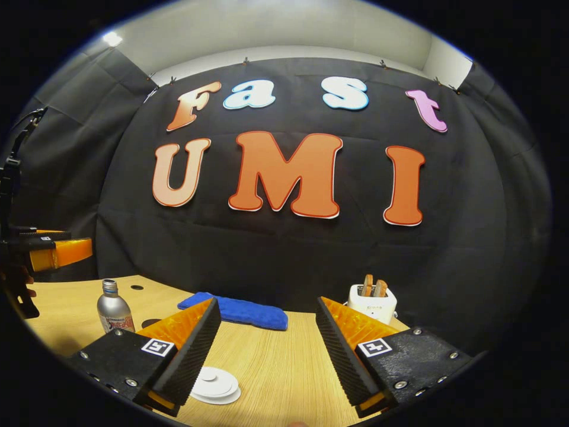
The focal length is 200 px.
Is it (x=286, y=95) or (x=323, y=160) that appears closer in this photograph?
(x=323, y=160)

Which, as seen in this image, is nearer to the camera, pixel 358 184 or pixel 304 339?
pixel 304 339

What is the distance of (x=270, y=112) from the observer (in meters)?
0.64

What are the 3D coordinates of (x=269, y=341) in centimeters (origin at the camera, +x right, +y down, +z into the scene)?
(-2.9, 37.7, 38.9)

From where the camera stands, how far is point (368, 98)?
1.899ft

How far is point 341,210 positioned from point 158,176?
2.433 ft

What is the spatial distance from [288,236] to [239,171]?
0.969 feet

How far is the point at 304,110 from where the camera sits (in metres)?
0.62

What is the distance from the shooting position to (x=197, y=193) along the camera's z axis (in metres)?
0.63

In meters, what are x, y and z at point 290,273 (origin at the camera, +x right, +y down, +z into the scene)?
(0.022, 0.216, 0.581)

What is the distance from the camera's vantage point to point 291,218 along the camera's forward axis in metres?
0.58

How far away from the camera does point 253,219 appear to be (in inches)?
23.64

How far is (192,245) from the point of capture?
0.62 m

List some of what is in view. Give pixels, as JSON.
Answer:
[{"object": "white teacup lid", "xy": [215, 385]}]

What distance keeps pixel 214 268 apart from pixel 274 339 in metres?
0.35

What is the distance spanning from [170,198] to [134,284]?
45.2 centimetres

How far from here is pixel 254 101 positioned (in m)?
0.67
